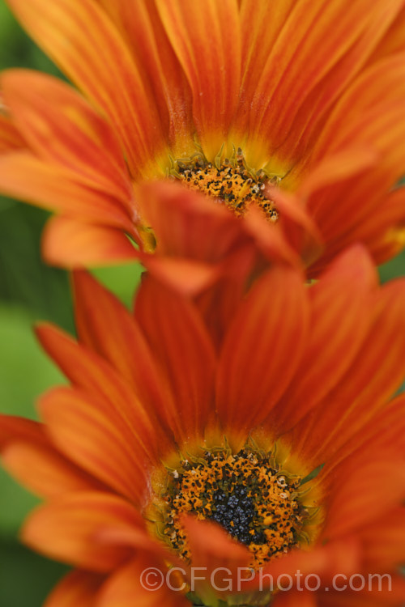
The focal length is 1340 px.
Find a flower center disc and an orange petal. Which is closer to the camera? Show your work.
Flower center disc: pixel (236, 503), depth ≈ 19.1 cm
Orange petal: pixel (324, 335), depth ≈ 16.2 cm
Comparison: 16.2 < 19.1
Closer: orange petal
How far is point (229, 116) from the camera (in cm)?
20.3
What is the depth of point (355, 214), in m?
0.17
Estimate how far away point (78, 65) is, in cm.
17.4
